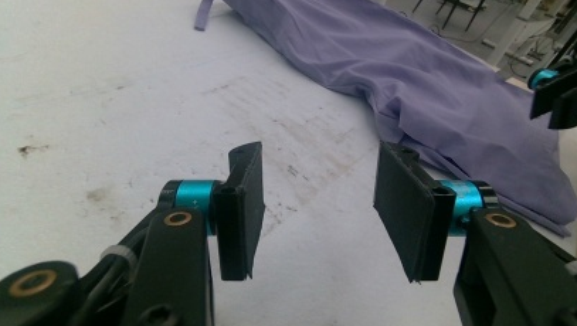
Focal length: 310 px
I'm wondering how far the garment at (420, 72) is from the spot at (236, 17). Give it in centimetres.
22.0
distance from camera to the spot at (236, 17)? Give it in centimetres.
36.7
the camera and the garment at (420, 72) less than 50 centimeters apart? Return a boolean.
true
